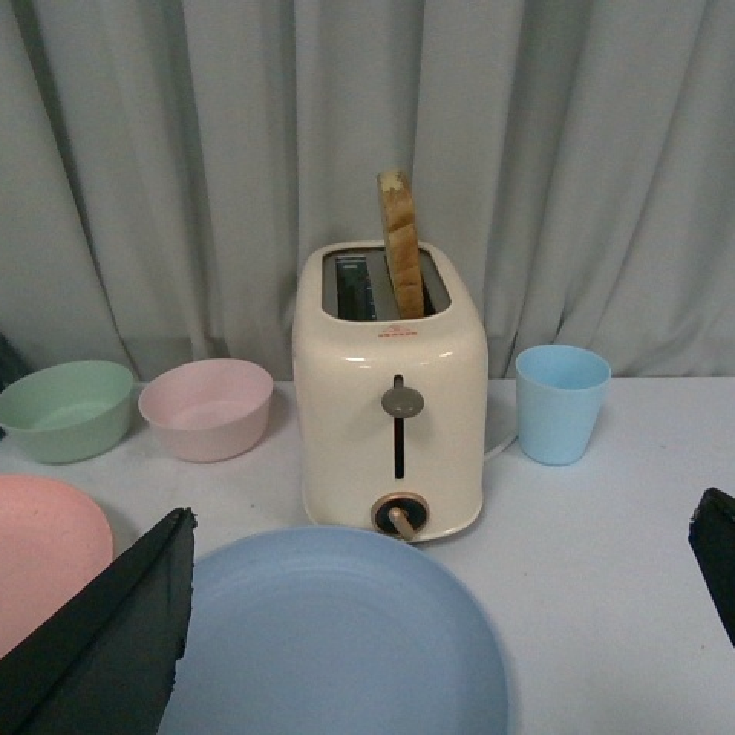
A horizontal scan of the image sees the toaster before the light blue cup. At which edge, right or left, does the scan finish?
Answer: right
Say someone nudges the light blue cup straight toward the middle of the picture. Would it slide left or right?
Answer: left
